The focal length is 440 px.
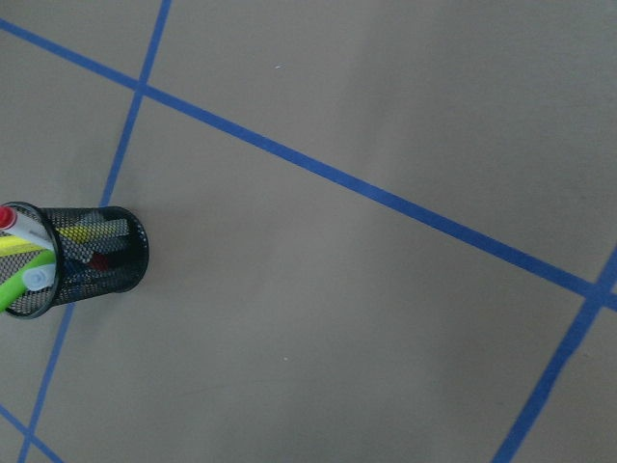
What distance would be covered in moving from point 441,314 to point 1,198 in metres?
0.47

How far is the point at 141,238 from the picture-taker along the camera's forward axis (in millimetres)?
406

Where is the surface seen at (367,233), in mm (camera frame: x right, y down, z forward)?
(44, 3, 333)

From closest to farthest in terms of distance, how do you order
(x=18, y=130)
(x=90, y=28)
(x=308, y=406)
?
(x=308, y=406) < (x=90, y=28) < (x=18, y=130)

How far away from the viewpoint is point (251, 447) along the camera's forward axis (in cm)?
37.9

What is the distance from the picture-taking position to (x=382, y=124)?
1.066 ft

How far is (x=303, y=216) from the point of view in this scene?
0.35 meters

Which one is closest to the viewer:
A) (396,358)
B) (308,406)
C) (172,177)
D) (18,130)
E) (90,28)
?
(396,358)

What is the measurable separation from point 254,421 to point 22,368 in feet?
0.94

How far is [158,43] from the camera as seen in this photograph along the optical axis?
15.55 inches

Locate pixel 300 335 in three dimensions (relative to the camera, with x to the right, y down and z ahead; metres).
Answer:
(-0.007, 0.084, 0.357)

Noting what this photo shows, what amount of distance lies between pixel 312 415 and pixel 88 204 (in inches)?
11.45

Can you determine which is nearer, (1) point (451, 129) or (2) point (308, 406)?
(1) point (451, 129)

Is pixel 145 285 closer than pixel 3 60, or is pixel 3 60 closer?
pixel 145 285

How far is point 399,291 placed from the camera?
0.33m

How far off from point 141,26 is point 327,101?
197 millimetres

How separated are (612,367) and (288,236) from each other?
0.774 ft

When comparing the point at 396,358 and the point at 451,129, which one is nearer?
the point at 451,129

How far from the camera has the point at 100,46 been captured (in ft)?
1.38

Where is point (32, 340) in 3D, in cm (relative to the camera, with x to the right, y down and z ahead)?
(-29.5, 11.8, 47.4)

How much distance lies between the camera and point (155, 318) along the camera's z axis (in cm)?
41.1

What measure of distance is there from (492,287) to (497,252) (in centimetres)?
2.5

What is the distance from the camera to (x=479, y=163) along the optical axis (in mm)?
302
